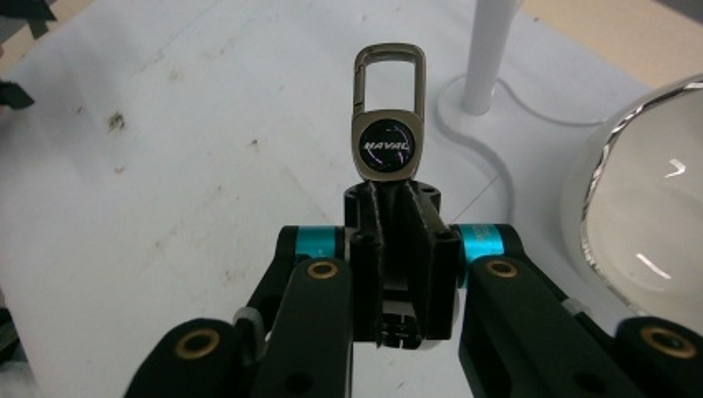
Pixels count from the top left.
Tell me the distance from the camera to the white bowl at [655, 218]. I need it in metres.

0.223m.

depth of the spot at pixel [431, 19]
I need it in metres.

0.316m.

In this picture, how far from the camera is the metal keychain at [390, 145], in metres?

0.121m.

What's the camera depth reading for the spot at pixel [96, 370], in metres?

0.278m.

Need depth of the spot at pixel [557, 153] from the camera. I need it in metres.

0.250m.

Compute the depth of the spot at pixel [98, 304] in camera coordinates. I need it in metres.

0.296m.

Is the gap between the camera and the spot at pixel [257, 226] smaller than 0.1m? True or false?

False.

